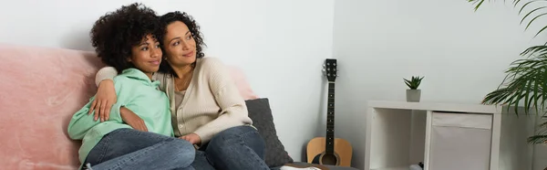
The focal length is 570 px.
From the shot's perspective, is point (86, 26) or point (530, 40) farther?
point (530, 40)

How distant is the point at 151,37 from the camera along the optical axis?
1897 millimetres

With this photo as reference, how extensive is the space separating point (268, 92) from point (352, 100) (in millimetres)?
572

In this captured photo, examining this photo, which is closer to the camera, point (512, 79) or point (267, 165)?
point (267, 165)

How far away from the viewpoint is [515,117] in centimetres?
246

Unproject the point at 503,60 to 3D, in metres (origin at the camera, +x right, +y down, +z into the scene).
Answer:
(1.07, -0.11, 2.67)

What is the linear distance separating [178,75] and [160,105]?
0.20 metres

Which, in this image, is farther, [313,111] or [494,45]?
[313,111]

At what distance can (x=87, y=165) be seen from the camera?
4.82ft

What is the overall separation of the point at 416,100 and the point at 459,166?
38cm

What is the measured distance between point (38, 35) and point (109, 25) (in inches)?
9.9

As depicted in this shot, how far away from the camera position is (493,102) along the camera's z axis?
233cm

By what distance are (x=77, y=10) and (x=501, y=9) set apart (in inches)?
74.0

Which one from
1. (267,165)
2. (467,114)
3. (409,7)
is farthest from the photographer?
(409,7)

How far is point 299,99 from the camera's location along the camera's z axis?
318 cm

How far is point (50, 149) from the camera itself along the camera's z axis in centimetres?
162

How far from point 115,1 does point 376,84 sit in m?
1.55

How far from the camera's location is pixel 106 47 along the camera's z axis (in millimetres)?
1851

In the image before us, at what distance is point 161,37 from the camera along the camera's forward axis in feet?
6.40

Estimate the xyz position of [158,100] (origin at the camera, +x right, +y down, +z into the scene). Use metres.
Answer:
(-0.38, 0.05, 1.89)

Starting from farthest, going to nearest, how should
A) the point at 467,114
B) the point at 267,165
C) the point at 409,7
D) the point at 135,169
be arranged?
1. the point at 409,7
2. the point at 467,114
3. the point at 267,165
4. the point at 135,169

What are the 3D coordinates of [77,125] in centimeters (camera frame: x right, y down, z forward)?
(-57, 12, 166)

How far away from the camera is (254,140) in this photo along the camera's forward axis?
1907 millimetres
